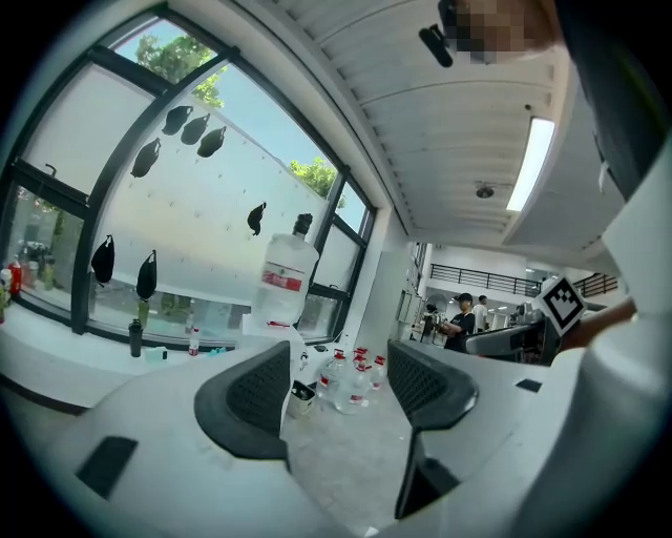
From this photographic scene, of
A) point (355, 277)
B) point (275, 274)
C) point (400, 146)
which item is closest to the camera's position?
point (275, 274)

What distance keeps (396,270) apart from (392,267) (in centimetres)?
7.7

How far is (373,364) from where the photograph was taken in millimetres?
1608

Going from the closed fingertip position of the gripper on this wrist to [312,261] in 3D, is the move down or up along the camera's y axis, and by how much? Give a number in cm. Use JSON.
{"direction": "up", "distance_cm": 9.0}

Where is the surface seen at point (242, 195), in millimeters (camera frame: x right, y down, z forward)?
(-722, -538, 1016)

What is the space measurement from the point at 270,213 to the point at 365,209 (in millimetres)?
1656

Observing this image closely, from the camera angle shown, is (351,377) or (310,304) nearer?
(351,377)

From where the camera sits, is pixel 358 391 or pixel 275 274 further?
pixel 358 391

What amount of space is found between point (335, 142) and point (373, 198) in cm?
104.4

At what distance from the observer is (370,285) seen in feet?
7.240

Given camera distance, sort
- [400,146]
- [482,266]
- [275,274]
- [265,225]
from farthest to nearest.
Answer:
[482,266] > [400,146] > [265,225] > [275,274]

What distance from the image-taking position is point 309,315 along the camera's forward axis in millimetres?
1835

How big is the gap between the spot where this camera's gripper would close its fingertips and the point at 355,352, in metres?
1.876

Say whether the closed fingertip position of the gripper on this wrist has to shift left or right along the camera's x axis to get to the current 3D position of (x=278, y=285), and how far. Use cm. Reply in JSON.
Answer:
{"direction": "left", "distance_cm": 28.4}

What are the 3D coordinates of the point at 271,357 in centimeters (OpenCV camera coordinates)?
(-3.8, 5.1, 7.9)

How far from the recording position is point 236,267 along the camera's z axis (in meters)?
1.086

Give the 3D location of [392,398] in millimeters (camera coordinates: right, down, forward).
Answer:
(658, 1625, 1588)

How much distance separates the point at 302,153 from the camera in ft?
4.444

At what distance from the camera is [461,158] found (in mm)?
1314

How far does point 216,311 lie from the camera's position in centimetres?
100.1

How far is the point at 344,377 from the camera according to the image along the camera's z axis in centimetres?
134.5

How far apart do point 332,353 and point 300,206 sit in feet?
5.567

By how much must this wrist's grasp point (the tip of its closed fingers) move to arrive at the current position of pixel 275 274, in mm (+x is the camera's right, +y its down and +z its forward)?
(-300, -23, 590)

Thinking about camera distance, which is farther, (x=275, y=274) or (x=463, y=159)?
(x=463, y=159)

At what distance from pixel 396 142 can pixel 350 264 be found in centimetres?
167.7

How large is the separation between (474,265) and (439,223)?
623.5 centimetres

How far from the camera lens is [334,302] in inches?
86.36
